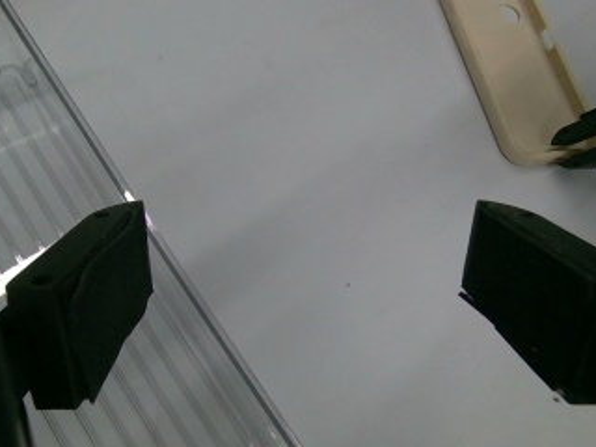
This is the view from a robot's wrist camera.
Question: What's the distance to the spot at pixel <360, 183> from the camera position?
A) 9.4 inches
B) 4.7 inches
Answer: A) 9.4 inches

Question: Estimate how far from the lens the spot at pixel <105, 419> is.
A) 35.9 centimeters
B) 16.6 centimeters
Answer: B) 16.6 centimeters

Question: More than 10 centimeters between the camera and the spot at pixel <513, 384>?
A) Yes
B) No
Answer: A) Yes

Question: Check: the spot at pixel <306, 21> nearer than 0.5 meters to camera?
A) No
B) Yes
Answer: B) Yes

